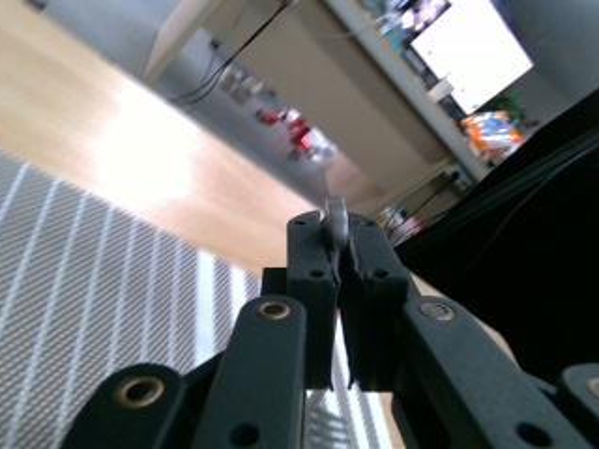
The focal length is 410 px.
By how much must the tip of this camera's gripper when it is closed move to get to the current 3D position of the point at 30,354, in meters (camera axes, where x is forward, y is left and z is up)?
(0.018, 0.096, -0.035)

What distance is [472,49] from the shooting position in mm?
1819

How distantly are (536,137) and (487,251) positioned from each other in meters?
0.429

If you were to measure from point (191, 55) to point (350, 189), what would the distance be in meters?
1.049

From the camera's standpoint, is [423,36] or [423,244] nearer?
[423,244]

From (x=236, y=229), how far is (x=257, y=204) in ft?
0.141

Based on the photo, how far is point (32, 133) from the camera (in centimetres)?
18.1

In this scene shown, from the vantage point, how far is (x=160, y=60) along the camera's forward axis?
147.6cm

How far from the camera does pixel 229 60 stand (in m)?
1.420

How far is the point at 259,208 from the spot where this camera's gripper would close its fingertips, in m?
0.187

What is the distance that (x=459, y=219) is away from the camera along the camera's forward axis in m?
1.500

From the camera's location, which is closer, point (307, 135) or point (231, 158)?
point (231, 158)

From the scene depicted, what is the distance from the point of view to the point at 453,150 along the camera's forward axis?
1.797m

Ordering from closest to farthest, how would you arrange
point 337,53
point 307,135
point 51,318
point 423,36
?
point 51,318 → point 337,53 → point 423,36 → point 307,135

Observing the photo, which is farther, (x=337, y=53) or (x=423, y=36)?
(x=423, y=36)

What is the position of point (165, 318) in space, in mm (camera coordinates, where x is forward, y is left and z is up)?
(179, 59, -42)

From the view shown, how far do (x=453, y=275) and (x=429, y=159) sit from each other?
1.892 ft

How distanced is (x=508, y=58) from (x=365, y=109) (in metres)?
0.776

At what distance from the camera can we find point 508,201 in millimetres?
1396

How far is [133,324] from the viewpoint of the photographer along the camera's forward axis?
0.544ft

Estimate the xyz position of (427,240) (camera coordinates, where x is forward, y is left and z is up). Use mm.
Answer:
(1552, -487, -61)

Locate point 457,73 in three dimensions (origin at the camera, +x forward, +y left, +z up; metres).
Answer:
(1.891, -0.735, 0.701)

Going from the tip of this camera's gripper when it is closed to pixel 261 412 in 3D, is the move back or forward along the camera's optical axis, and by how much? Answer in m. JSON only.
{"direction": "back", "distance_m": 0.064}

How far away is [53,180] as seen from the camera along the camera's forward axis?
0.573ft

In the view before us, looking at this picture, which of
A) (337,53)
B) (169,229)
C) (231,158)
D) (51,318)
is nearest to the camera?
(51,318)

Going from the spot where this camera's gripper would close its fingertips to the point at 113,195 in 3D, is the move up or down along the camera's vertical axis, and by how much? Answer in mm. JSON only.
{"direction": "up", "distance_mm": 22}

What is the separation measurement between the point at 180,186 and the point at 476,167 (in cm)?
185.2
